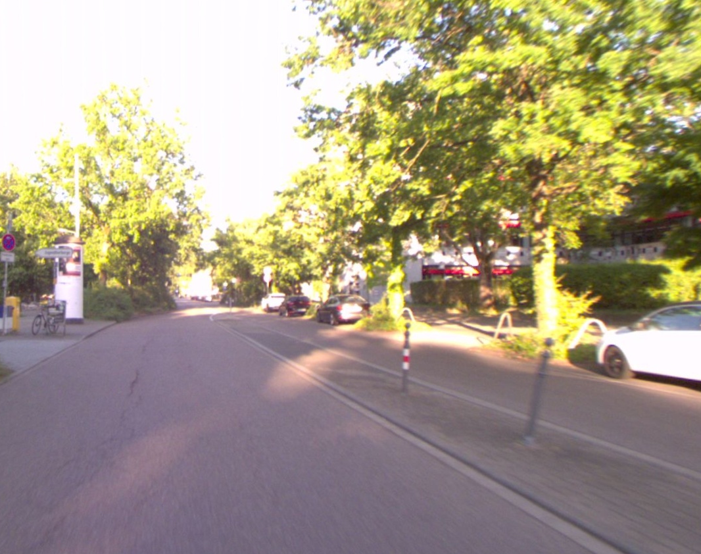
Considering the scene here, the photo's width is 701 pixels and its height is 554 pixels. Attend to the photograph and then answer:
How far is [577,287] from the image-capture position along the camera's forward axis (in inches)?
1217

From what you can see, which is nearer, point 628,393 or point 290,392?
point 290,392

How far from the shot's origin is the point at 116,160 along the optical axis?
36446 mm

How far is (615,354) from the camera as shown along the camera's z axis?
502 inches

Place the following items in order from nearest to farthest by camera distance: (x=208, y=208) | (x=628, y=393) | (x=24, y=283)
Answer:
(x=628, y=393), (x=208, y=208), (x=24, y=283)

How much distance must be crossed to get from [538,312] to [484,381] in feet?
17.6

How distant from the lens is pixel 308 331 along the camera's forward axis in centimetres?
2512

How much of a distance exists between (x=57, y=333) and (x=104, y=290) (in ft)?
50.9

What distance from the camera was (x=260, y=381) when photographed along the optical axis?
36.4ft

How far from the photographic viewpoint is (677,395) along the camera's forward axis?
38.6ft

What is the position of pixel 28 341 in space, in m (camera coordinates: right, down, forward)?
(-10.60, 2.09, 17.63)

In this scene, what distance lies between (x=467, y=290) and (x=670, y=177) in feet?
82.0

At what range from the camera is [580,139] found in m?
11.9

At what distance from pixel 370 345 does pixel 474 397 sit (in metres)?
9.27

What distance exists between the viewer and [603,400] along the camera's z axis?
10802 mm

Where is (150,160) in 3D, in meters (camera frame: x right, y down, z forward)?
(-12.58, -7.37, 35.62)

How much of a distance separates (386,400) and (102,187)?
3263cm

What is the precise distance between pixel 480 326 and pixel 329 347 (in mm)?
12158

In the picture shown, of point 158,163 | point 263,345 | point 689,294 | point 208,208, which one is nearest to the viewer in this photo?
point 263,345

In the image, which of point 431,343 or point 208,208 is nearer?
point 431,343

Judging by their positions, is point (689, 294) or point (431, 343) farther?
point (689, 294)

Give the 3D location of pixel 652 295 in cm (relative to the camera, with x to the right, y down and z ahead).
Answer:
(1156, 81, 2980)

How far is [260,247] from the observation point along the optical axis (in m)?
52.2
